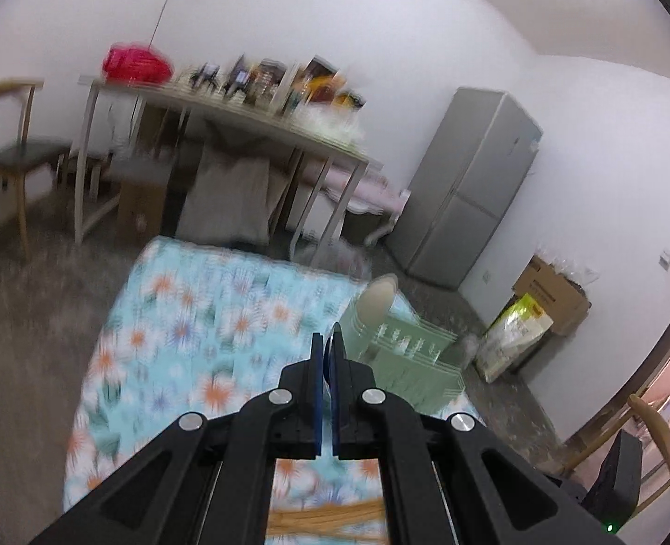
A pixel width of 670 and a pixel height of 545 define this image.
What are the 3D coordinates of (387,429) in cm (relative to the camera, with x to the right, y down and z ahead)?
(1.3, 3.9, 6.3)

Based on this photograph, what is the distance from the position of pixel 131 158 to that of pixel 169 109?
59.2 cm

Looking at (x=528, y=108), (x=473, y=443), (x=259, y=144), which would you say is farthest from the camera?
(x=528, y=108)

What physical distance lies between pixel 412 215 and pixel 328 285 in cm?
190.4

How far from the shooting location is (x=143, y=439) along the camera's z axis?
0.184m

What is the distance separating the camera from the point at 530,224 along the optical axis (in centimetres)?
187.4

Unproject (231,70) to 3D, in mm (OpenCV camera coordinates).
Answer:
(-632, -1256, 1370)

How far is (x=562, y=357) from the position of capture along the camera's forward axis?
1.393 metres

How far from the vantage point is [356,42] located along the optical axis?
1655 mm

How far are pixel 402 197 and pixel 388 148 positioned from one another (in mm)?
426

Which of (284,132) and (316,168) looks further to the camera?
(316,168)

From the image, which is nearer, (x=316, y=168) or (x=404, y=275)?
(x=316, y=168)

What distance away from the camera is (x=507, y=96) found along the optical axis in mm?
1474

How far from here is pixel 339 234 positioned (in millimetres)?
1981

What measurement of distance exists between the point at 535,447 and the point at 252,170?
7.223 ft

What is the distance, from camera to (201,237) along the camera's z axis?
1.365m

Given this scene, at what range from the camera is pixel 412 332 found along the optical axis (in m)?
0.320

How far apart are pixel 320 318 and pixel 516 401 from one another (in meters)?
1.645

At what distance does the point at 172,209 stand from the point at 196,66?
123.9cm

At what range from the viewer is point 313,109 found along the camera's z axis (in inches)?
37.63

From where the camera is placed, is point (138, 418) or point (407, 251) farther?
point (407, 251)

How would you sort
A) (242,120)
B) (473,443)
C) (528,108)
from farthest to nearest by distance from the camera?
(528,108) > (242,120) > (473,443)

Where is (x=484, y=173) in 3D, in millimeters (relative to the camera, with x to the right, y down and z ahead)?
(1098, -718, 1809)
